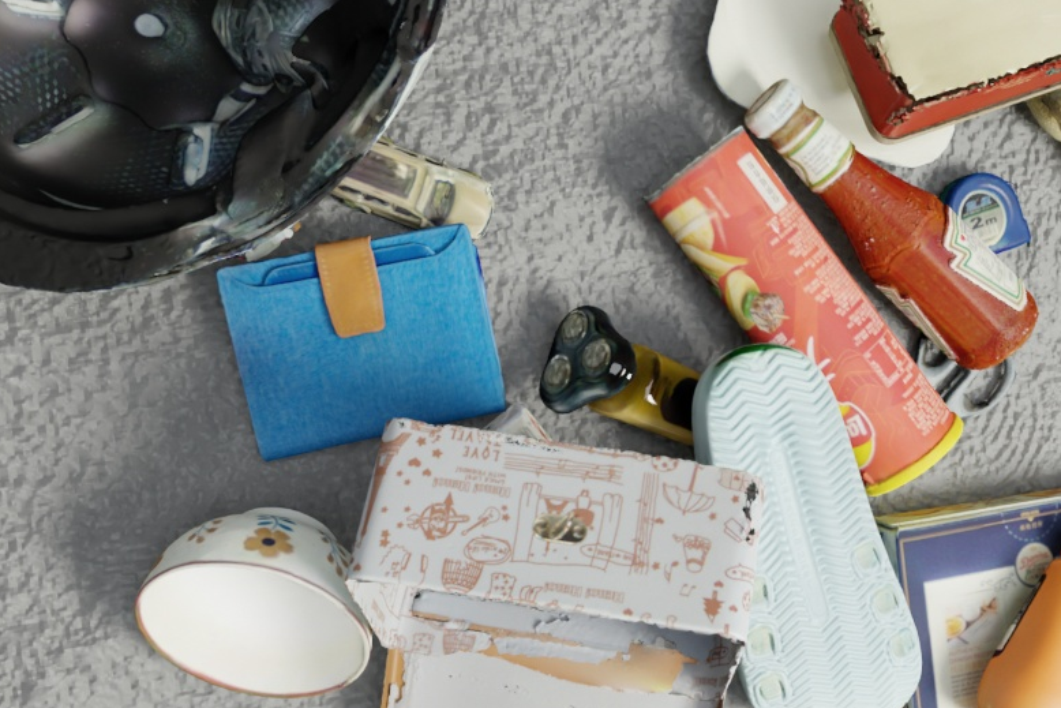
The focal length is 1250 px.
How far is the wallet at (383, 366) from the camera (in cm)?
65.7
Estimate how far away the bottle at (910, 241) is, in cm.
71.6
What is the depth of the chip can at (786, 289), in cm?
70.9
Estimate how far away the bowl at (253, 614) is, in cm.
63.0
